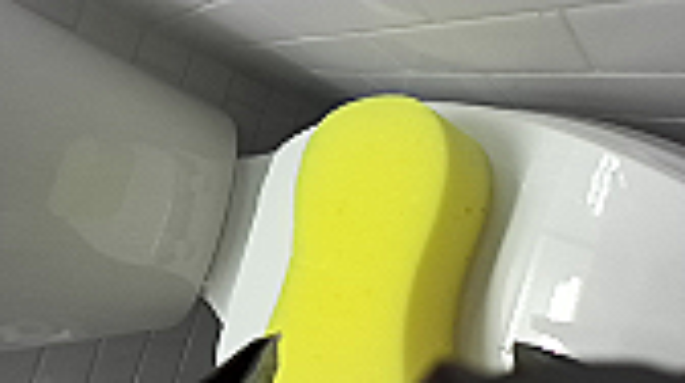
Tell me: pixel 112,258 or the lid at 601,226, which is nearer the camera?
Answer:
the lid at 601,226
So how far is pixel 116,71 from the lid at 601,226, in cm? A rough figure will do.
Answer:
about 48 centimetres
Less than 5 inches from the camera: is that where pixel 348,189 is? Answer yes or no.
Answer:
no
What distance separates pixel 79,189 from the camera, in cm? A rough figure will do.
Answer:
about 38 centimetres
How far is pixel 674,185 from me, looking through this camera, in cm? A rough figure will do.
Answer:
about 16 centimetres
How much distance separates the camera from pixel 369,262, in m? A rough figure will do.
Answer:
about 0.20 metres
